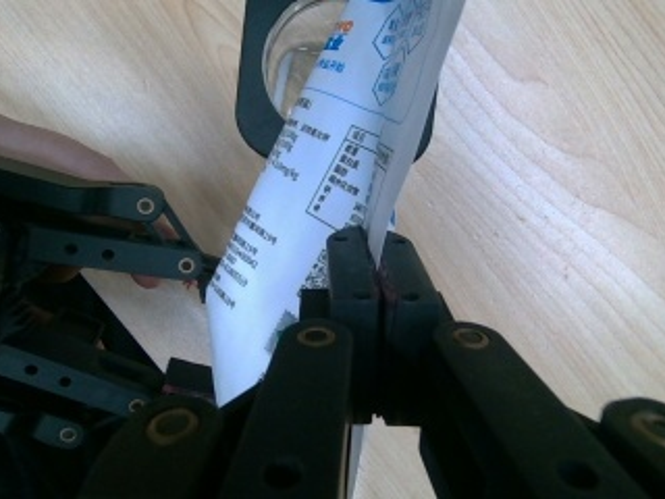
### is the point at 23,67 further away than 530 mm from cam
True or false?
false

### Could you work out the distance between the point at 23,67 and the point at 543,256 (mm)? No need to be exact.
305 mm

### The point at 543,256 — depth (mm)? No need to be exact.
256 mm

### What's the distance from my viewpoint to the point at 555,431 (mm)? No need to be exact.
53 mm

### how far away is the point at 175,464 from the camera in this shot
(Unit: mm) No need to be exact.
50 mm

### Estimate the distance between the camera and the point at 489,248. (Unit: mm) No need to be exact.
255 mm

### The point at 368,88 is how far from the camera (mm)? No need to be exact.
113 mm

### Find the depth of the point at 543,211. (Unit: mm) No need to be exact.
254 mm

